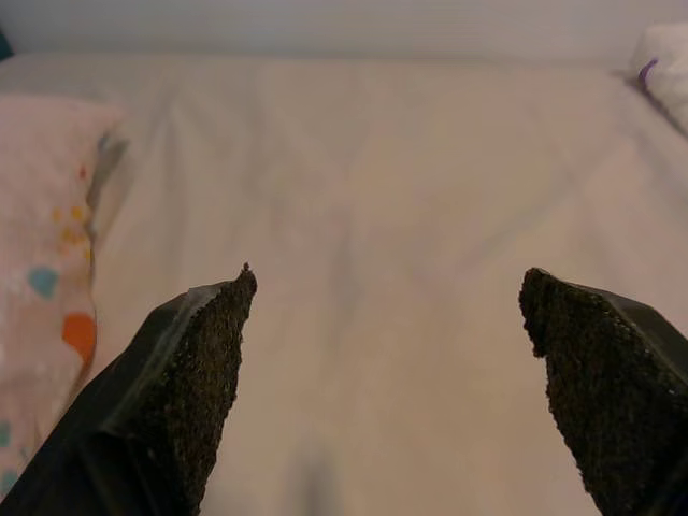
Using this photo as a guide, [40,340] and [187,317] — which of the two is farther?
[40,340]

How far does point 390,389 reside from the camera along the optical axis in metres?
0.341

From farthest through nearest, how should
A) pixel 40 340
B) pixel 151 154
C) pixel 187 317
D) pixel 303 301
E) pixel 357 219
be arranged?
1. pixel 151 154
2. pixel 357 219
3. pixel 303 301
4. pixel 40 340
5. pixel 187 317

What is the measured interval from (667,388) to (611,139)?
0.649m

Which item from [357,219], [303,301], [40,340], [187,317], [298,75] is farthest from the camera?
[298,75]

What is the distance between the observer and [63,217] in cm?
37.3

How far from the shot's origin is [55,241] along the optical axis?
1.148ft

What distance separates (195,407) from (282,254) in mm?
381

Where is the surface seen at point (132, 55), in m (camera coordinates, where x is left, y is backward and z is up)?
(0.407, -0.852, 0.387)

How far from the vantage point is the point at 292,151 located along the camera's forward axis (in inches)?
23.17

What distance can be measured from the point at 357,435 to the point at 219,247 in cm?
24.3

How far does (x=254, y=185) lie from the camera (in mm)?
534

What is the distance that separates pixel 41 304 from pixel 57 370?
4.7cm

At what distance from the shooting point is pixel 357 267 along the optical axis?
43.5 centimetres

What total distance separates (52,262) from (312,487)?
0.256 meters

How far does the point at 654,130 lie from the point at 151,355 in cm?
73.3

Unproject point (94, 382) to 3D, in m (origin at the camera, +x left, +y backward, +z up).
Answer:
(0.037, -0.065, -0.019)

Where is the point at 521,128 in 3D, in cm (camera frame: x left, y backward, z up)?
(-26.2, -63.0, 18.1)

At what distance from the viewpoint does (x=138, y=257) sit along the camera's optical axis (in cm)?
45.3

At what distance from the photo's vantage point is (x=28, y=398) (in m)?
0.274

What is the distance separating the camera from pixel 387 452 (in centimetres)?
30.8

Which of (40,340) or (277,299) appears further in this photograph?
(277,299)

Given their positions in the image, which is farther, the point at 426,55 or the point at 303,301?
the point at 426,55
